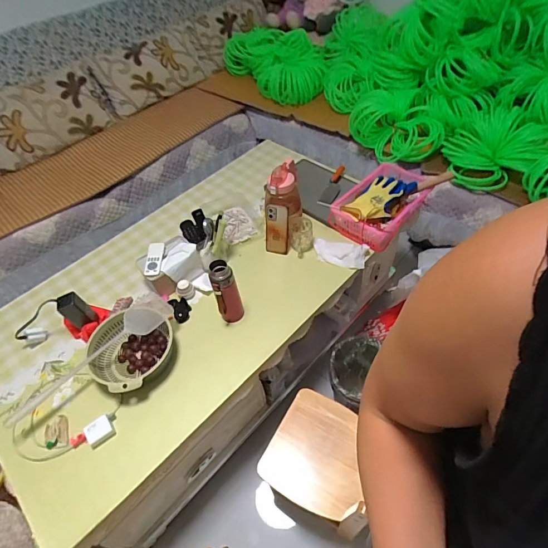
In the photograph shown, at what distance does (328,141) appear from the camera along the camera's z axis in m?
2.04

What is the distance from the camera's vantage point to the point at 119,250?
4.249ft

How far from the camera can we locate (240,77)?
2.46 meters

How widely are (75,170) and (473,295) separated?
226.6 cm

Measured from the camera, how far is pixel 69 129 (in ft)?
6.33

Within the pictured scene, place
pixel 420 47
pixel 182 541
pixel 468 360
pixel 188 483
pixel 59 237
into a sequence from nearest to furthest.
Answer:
pixel 468 360 → pixel 188 483 → pixel 182 541 → pixel 59 237 → pixel 420 47

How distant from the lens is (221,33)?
232.3cm

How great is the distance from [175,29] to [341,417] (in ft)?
7.40

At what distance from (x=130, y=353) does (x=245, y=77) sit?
214.2cm

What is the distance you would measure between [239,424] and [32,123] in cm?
177.0

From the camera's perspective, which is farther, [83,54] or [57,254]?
[83,54]

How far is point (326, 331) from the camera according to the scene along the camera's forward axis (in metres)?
1.44

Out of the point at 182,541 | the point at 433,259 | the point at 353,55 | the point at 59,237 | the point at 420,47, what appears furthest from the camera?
the point at 353,55

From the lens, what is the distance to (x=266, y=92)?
2.20 meters

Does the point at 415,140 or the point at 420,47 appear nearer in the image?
the point at 415,140

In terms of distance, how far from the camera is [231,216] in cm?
135.7

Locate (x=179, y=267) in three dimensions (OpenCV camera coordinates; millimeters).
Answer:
(-285, -19, 1107)

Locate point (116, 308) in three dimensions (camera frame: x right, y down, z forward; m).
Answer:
(-0.484, 0.107, 1.126)

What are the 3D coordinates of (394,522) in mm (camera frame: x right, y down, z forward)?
(121, 251, 370)

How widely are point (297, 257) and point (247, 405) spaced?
1.644ft

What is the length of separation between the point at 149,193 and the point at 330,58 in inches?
62.68

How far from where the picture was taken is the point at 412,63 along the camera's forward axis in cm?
202.0

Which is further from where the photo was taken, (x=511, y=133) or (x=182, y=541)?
(x=511, y=133)
